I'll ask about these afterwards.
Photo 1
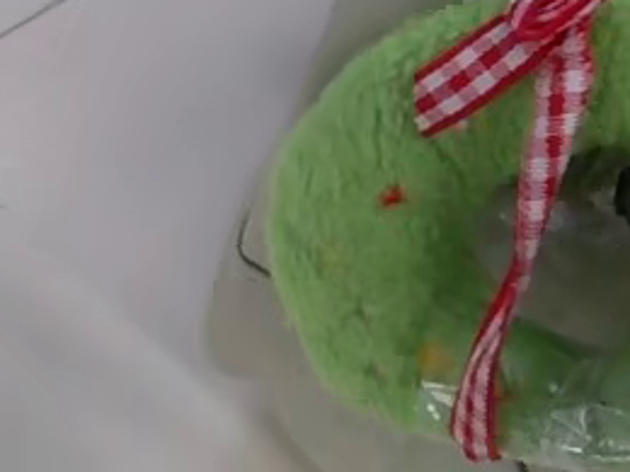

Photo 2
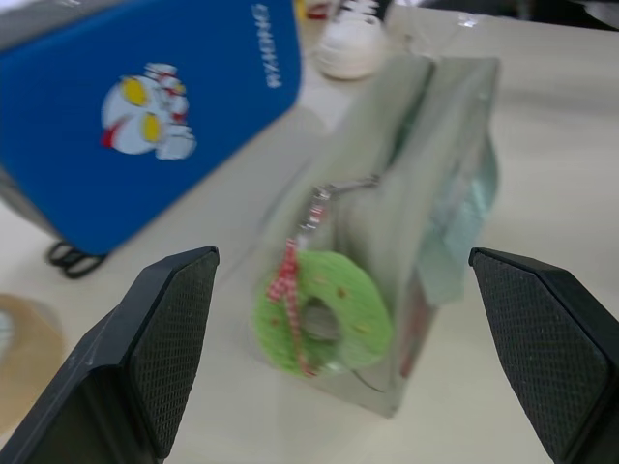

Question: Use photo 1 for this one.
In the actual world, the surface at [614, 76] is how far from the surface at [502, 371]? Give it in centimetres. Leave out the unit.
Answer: 3.6

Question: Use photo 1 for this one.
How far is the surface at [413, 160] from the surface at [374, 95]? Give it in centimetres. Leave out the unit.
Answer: 0.8

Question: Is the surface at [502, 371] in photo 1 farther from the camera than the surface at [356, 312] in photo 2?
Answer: No

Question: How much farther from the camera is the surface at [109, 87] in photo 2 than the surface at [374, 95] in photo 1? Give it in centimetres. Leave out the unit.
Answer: 19.1

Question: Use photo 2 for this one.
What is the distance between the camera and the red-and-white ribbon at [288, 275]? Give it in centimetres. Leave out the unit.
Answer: 16.2

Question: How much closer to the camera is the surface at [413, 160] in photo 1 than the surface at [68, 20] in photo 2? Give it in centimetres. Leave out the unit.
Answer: 16.1

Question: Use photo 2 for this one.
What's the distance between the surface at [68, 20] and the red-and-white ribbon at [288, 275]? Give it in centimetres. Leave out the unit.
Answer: 25.8

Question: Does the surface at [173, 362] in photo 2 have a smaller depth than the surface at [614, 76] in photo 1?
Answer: Yes

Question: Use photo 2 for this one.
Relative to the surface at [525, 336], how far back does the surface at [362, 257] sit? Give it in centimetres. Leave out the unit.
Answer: 9.4

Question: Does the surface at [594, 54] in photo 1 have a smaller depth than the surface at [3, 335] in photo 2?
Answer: Yes

